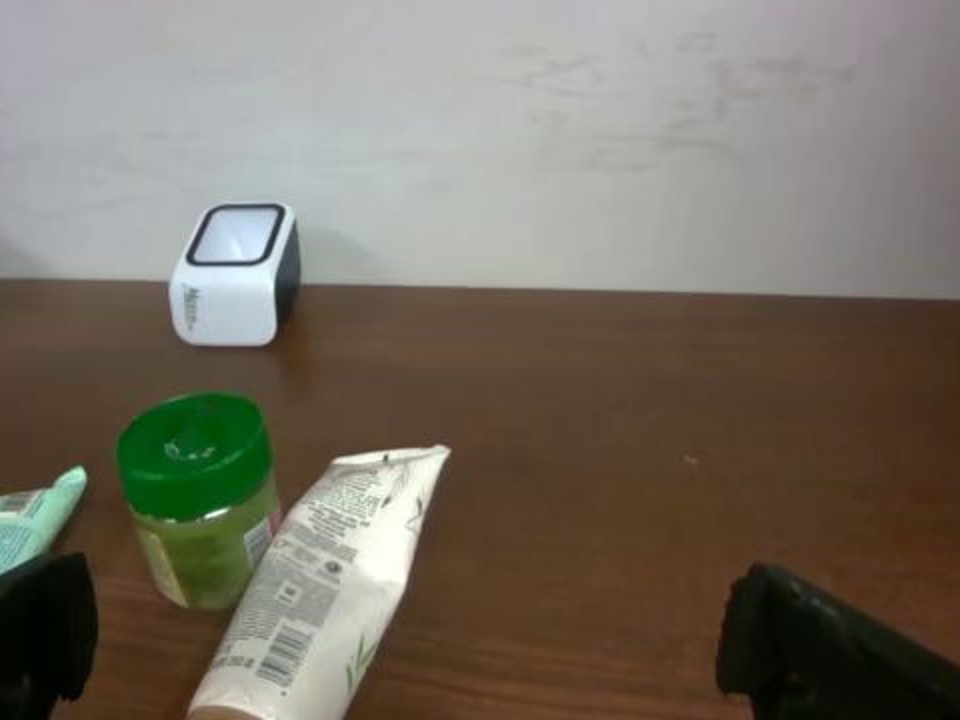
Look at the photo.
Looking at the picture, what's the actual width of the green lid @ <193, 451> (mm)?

About 62 mm, judging by the image.

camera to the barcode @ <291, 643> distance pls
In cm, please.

Depth: 23.9 cm.

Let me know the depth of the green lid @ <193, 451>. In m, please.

About 0.279 m.

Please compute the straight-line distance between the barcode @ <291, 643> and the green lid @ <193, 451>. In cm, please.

Roughly 9.1 cm in a straight line.

